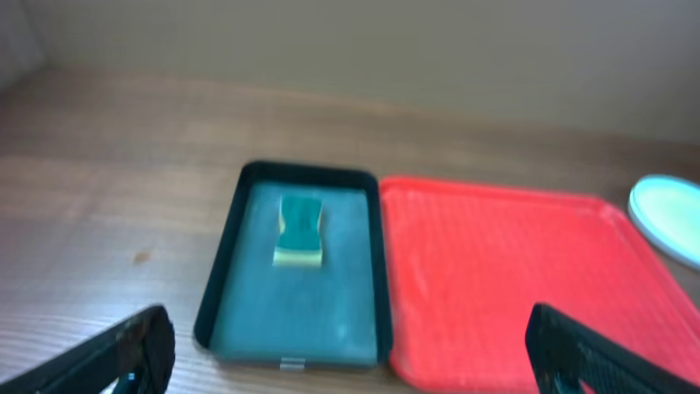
Can you tell me the distance from the gripper's fingers to the black rectangular tray at column 286, row 316?
Options: 20.3 centimetres | 30.2 centimetres
Answer: 30.2 centimetres
How far forward must the end effector still travel before its fingertips draw even with the red tray at column 494, row 247?
Options: 126.9 centimetres | 33.3 centimetres | 81.3 centimetres | 52.0 centimetres
Answer: 33.3 centimetres
